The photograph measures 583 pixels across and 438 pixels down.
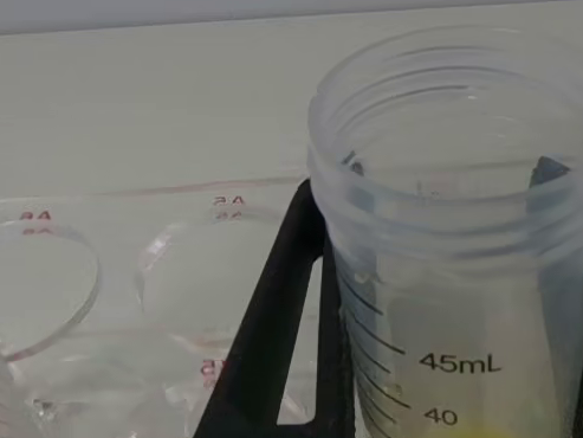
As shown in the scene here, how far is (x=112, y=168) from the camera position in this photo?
27.5cm

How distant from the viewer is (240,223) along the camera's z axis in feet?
0.831

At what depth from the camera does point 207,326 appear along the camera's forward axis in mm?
226

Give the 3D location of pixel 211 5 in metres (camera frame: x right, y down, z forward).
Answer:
(-0.033, -0.089, 0.324)

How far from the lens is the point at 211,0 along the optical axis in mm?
322

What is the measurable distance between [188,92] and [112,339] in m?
0.111

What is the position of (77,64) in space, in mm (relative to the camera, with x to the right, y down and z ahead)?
(-85, -62, 319)

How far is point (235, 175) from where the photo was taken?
0.876ft

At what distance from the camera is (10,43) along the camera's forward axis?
33.4 centimetres

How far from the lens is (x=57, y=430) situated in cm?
20.8

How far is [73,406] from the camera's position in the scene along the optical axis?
0.212 m

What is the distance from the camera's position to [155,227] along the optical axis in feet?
0.832

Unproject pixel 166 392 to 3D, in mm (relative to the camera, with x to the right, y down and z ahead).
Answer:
(-33, 47, 211)
